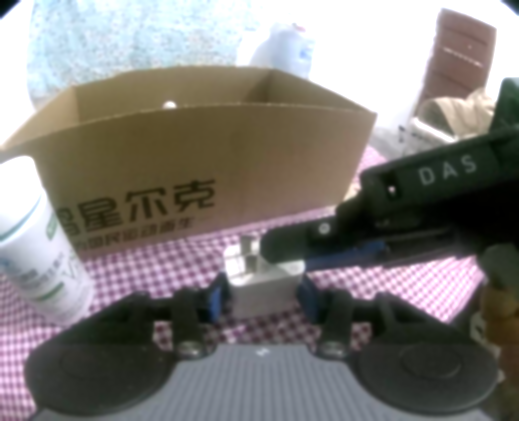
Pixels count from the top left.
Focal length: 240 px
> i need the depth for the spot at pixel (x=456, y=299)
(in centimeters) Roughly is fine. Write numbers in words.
twenty centimetres
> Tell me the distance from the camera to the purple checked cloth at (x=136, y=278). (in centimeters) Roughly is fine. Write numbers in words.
eighteen centimetres
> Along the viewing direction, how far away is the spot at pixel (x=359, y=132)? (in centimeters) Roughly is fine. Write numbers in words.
twenty-two centimetres
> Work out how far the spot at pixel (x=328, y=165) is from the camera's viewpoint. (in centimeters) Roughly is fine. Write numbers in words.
twenty-four centimetres
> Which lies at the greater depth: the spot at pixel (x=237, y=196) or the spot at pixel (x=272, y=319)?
the spot at pixel (x=237, y=196)
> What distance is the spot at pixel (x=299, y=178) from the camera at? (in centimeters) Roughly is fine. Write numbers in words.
twenty-three centimetres
